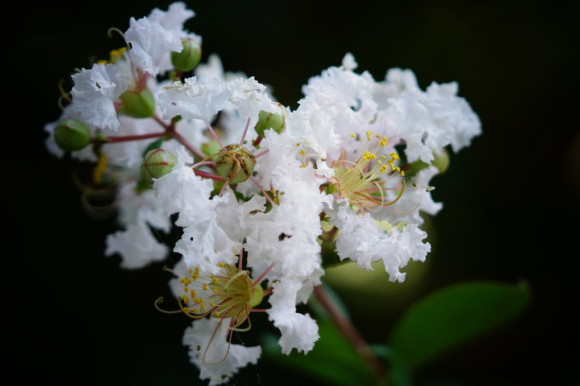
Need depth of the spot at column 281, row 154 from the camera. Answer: 113 millimetres.
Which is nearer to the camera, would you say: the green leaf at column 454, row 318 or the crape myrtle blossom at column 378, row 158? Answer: The crape myrtle blossom.
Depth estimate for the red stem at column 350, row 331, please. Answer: 161 millimetres.
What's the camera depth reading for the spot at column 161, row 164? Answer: 113 millimetres.
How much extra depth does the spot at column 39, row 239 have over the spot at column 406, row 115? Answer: 77 millimetres.
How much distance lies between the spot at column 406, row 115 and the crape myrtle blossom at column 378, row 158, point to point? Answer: 10 millimetres.
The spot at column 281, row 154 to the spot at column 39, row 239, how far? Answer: 122 millimetres.
